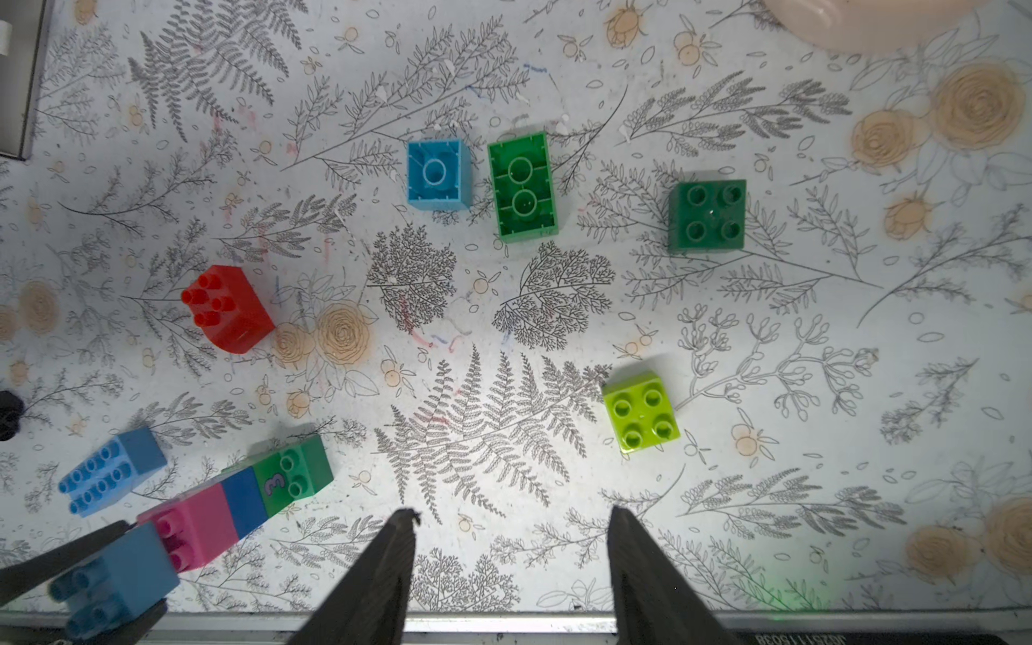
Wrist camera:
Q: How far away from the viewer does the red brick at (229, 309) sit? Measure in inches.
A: approx. 9.1 inches
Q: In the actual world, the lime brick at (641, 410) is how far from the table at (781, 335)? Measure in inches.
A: approx. 3.4 inches
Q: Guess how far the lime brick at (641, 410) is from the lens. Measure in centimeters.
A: approx. 19.1 centimeters
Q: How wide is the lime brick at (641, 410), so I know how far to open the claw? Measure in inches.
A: approx. 1.2 inches
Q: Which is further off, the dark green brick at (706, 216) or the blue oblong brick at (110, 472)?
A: the blue oblong brick
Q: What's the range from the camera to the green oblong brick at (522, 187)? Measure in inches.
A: approx. 7.7 inches
